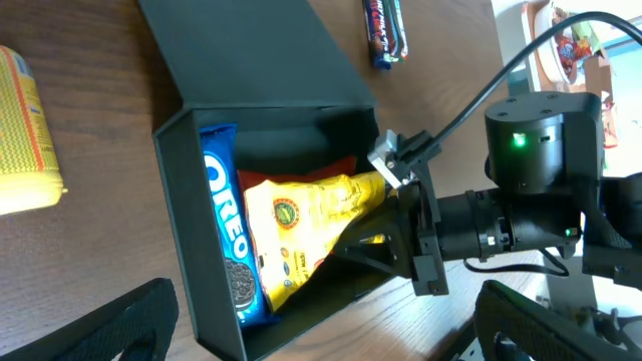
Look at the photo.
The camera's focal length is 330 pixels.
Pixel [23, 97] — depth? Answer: 18.1 cm
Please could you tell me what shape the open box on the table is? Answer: The open box is rectangular.
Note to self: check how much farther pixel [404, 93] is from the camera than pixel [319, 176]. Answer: 19.9 cm
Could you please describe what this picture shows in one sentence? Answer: A black robot arm reaches into an open dark box holding snack packages on a wooden table, with more items lying nearby and the jaws of another gripper at the bottom edge.
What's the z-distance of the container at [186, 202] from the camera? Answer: 24.6 cm
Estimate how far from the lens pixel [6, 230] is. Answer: 20.6 cm
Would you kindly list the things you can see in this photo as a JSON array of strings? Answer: ["open dark box with a lid", "blue Oreo package", "yellow snack package", "red package", "black robot arm", "black cable", "yellow item at the left edge", "small dark blue and red package", "wooden table", "black gripper jaws"]
